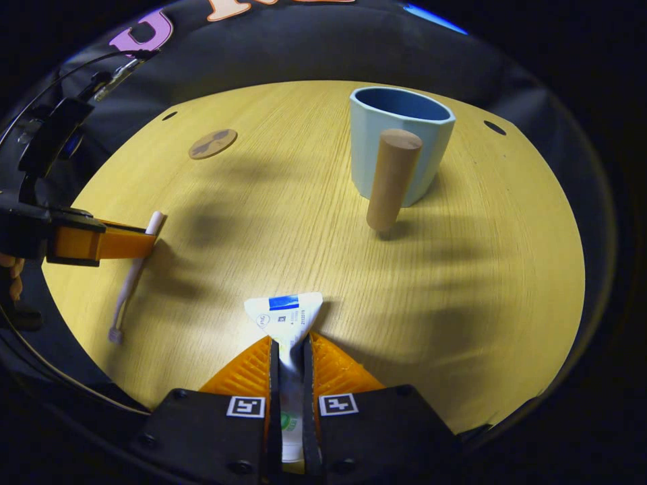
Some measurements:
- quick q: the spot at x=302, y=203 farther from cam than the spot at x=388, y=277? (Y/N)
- Y.
